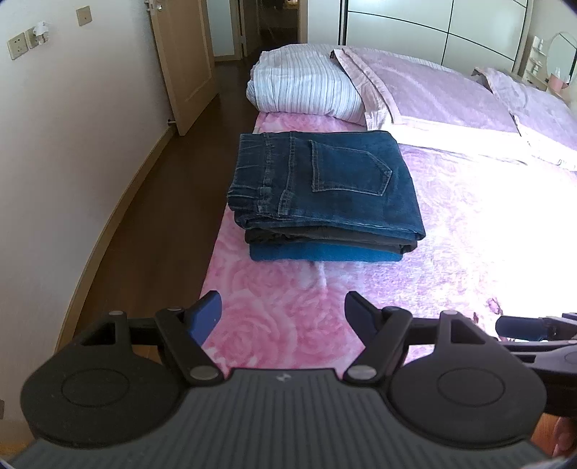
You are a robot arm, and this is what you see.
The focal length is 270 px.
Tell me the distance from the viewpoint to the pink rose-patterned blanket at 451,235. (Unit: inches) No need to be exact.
Around 21 in
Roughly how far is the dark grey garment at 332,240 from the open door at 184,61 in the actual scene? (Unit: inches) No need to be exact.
Around 66 in
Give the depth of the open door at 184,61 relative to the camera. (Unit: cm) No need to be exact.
Around 143 cm
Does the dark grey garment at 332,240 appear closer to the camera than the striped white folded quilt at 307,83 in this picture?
Yes
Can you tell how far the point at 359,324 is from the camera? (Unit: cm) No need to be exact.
Around 12 cm
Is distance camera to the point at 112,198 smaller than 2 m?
Yes
